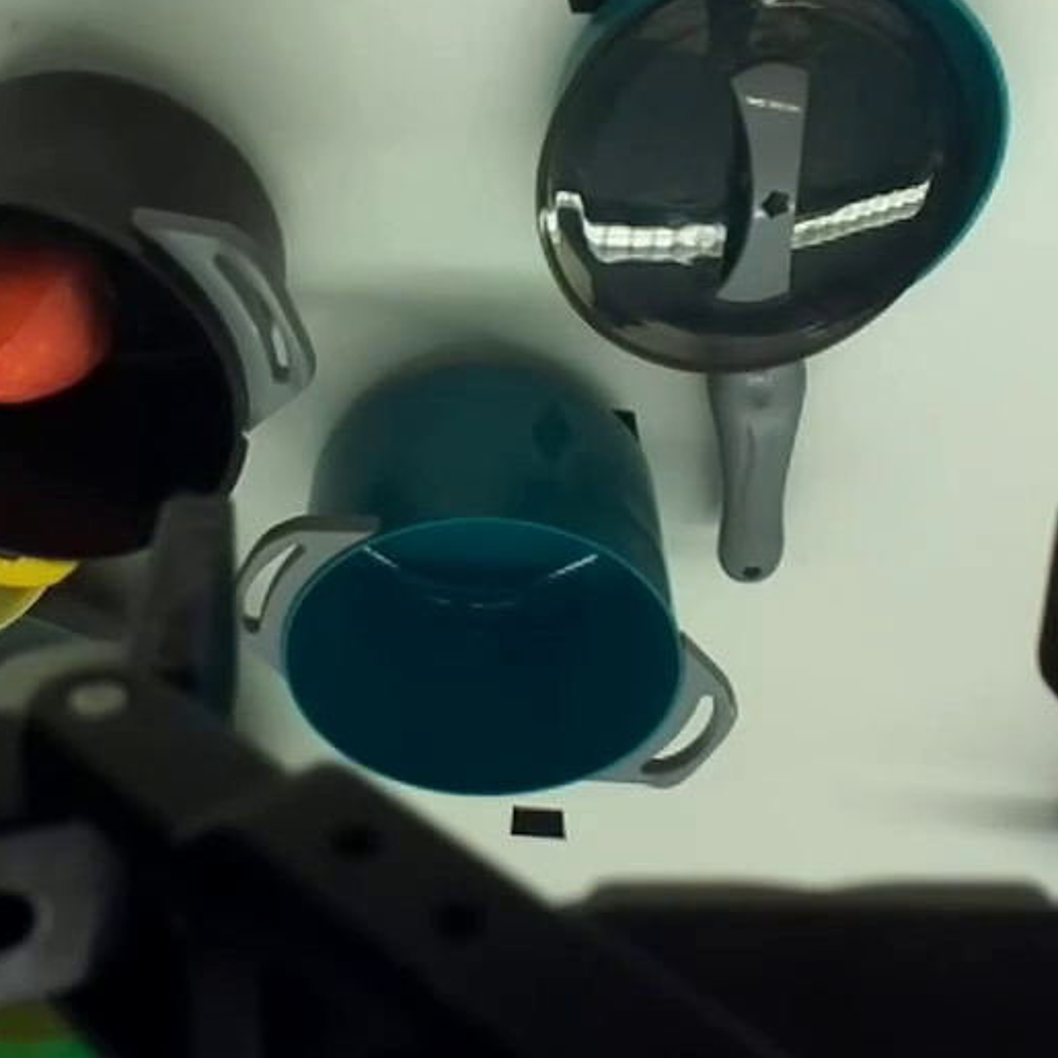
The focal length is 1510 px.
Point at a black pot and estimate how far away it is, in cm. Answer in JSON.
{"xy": [64, 150], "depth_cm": 36.2}
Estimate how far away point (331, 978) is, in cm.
8.4
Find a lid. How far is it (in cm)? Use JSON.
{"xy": [777, 134], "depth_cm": 37.6}
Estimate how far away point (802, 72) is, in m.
0.37
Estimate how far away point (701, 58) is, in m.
0.37
